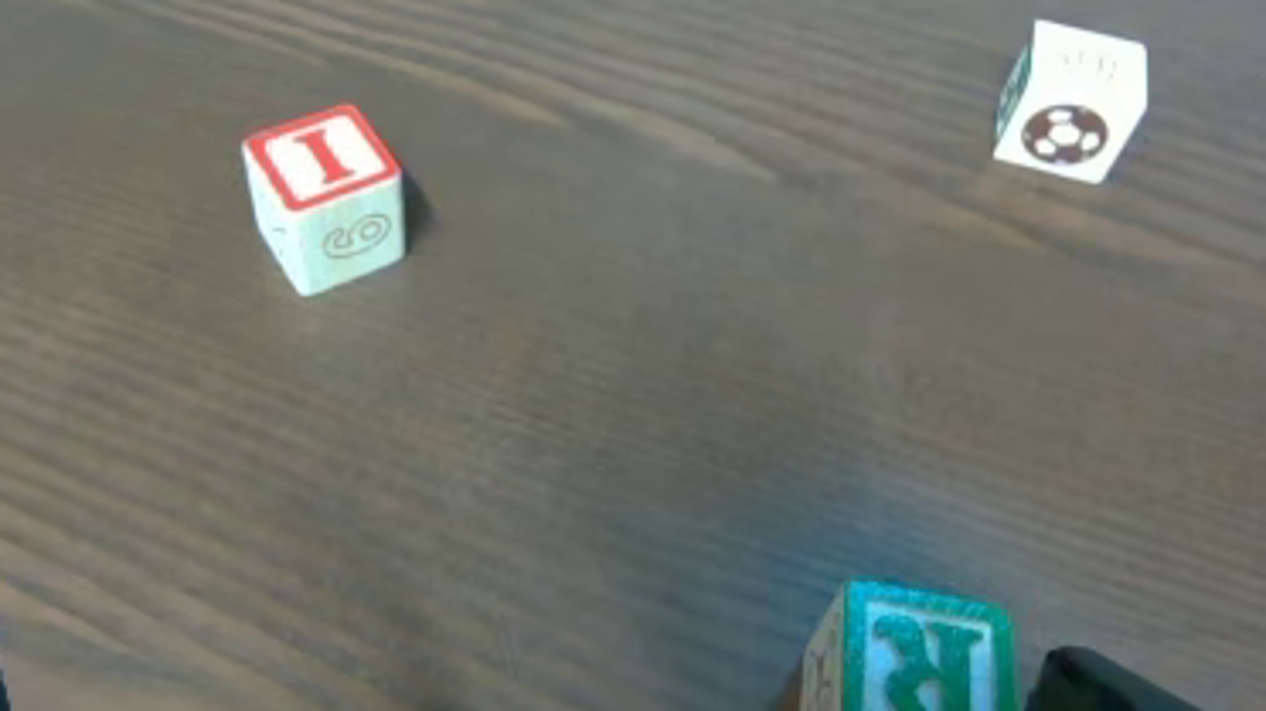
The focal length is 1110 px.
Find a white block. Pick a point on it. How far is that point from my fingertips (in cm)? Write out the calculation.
Where the fingertips would meet: at (495, 708), depth ≈ 9.5 cm
White block: at (1070, 100), depth ≈ 29.4 cm
Ahead = object depth − fingertip depth = 29.4 − 9.5 = 19.9 cm
Right of the fingertips ≈ 15.1 cm
Down from the fingertips ≈ -9.2 cm
Distance = √(ahead² + right² + down²) = √(19.9² + 15.1² + (-9.2)²) = 26.6 cm
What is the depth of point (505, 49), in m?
0.344
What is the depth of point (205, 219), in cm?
29.5
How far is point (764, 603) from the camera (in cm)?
22.9
